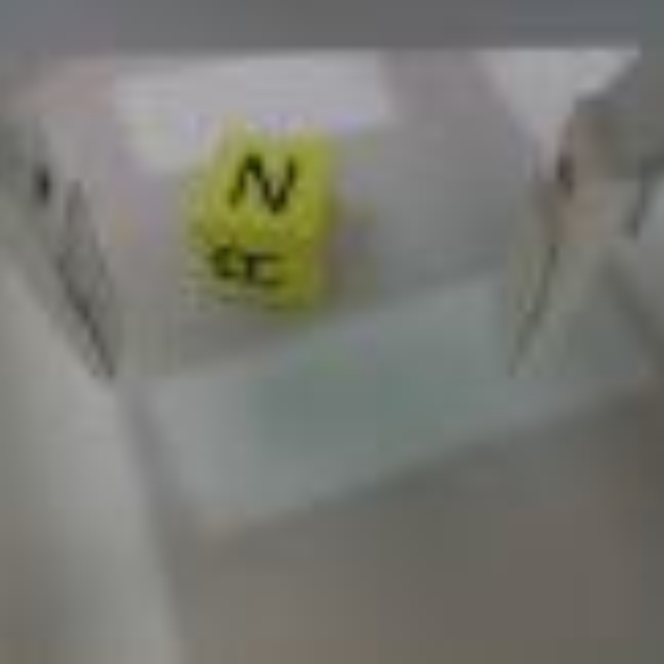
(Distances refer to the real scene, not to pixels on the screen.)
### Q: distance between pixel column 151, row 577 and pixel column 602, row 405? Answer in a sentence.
From pixel column 151, row 577 to pixel column 602, row 405 it is 12.7 centimetres.

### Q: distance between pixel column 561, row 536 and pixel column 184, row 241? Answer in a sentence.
From pixel column 561, row 536 to pixel column 184, row 241 it is 14.3 centimetres.

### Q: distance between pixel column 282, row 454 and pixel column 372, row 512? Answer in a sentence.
From pixel column 282, row 454 to pixel column 372, row 512 it is 2.9 centimetres.

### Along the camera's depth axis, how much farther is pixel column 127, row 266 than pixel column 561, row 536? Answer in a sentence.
Pixel column 127, row 266 is farther from the camera than pixel column 561, row 536 by 5.2 centimetres.

